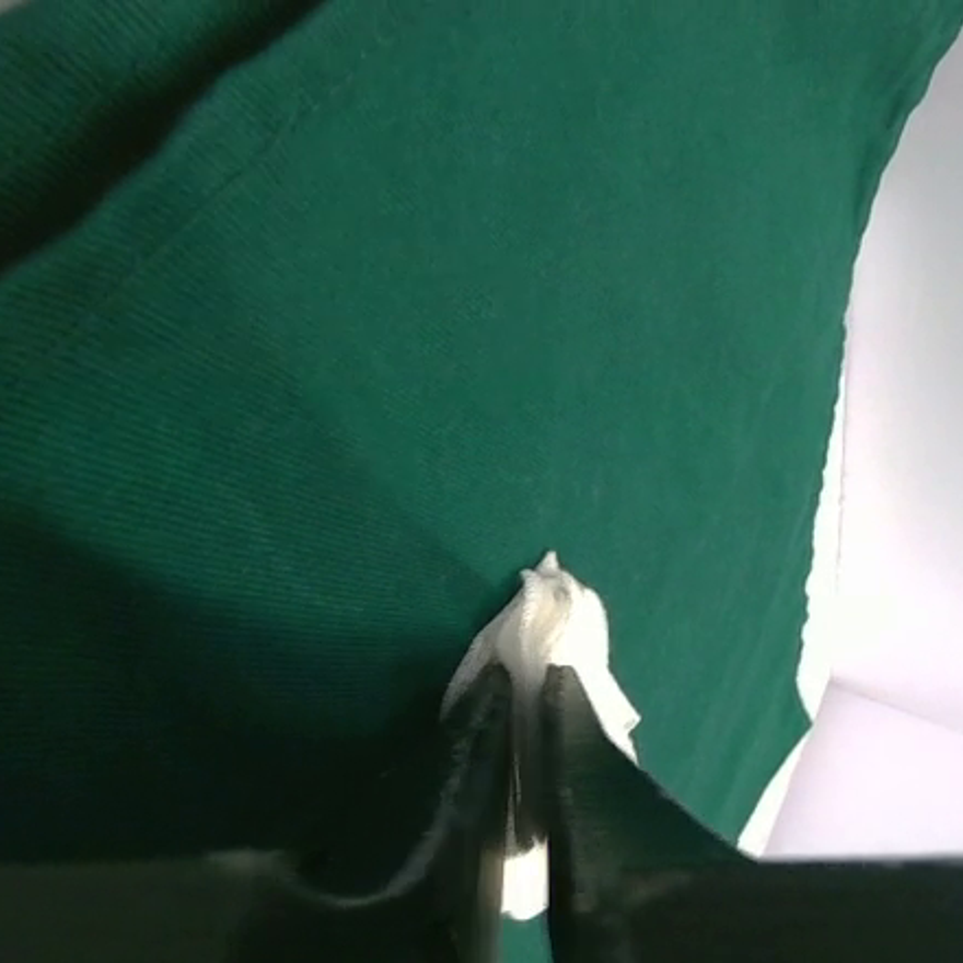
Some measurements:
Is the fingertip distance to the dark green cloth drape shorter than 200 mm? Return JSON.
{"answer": true}
